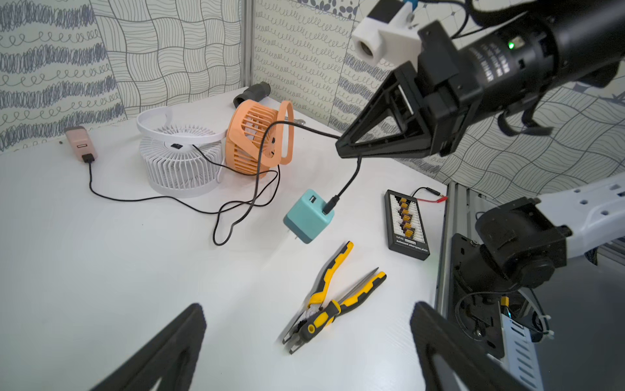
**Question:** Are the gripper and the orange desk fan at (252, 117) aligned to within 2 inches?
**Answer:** no

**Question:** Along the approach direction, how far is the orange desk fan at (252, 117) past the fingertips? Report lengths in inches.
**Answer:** Roughly 12.9 inches.

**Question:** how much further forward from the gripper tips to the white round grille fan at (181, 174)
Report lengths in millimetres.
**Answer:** 265 millimetres forward.

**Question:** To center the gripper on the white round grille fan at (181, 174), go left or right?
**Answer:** I'm going with left.

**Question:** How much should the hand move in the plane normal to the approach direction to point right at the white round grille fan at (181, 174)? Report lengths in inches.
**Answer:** You'd move 8.1 inches left and 2.0 inches down.

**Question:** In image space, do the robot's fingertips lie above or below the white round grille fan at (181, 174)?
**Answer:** The robot's fingertips appear below the white round grille fan at (181, 174) in the photo.

